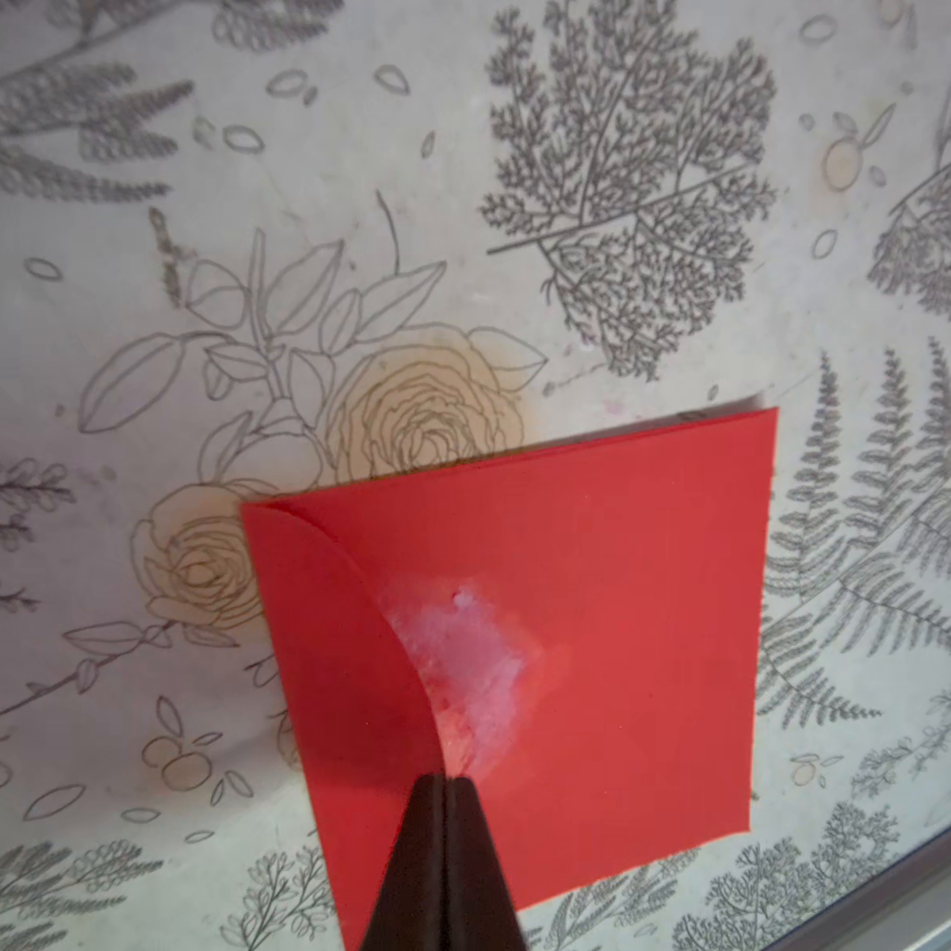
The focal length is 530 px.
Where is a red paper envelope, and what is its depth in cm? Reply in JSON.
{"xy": [516, 609], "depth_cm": 10.8}
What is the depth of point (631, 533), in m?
0.111
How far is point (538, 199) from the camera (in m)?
0.092
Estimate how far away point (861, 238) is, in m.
0.110
